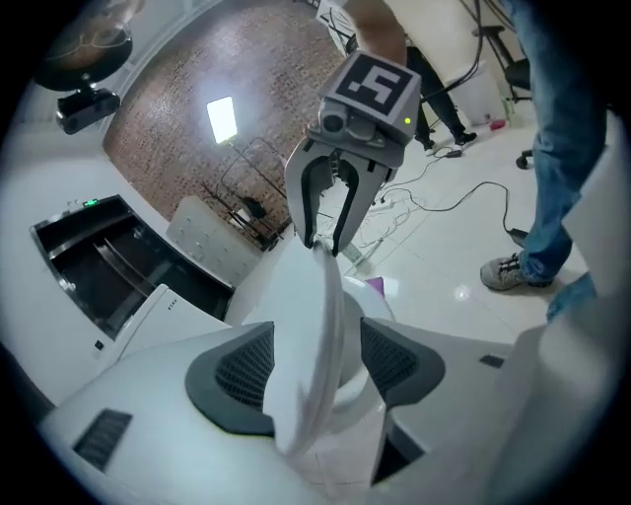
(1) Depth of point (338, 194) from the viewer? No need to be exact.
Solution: The depth is 1.99 metres.
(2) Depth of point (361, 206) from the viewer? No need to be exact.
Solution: The depth is 0.14 metres.
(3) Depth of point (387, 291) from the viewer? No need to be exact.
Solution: The depth is 0.63 metres.
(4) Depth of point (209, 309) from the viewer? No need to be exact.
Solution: The depth is 2.26 metres.
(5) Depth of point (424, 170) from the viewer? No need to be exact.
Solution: The depth is 0.94 metres.
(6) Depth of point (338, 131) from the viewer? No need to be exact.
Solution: The depth is 0.12 metres.
